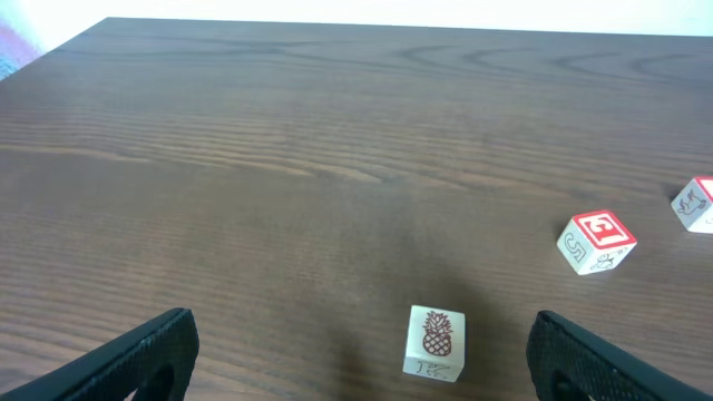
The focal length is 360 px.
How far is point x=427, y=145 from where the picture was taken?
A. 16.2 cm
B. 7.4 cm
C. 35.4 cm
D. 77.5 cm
C
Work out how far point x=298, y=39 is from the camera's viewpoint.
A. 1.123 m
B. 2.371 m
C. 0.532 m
C
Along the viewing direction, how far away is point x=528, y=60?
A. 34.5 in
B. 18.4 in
B
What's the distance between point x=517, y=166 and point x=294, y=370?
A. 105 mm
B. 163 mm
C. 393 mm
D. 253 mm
D
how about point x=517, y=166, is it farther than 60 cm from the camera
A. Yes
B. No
B
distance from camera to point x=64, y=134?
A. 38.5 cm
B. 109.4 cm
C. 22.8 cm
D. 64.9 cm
A
